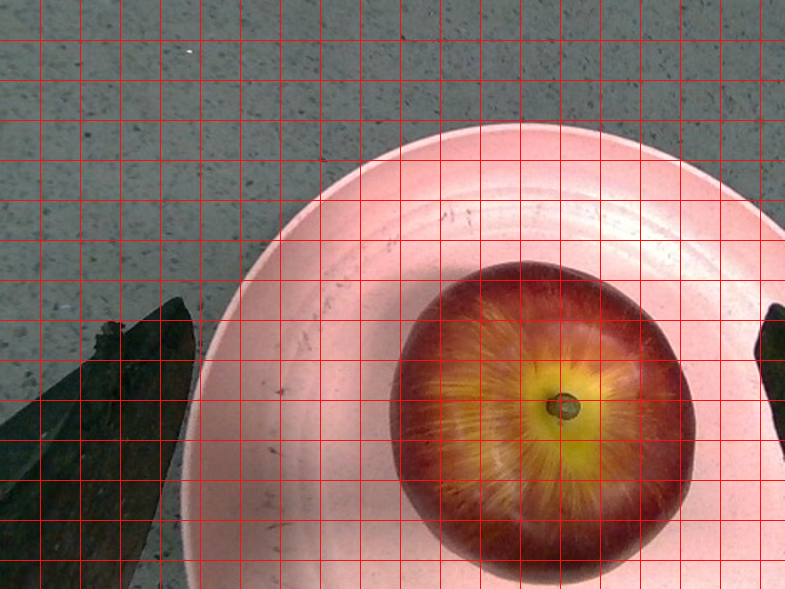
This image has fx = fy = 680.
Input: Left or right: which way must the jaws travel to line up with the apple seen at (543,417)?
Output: right
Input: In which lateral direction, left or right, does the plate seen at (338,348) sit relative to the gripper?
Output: left
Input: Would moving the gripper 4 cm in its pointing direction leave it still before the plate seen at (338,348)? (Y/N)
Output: Y.
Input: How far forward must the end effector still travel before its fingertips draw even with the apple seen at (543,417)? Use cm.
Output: 3.0
